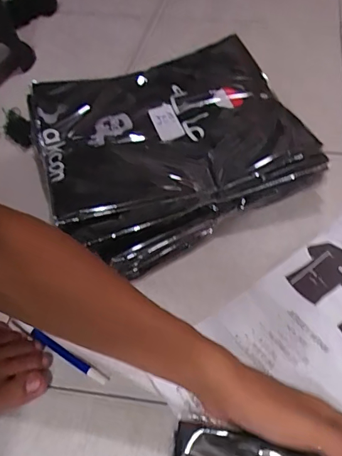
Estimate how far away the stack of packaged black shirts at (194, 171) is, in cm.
63.9
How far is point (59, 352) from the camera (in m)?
0.495
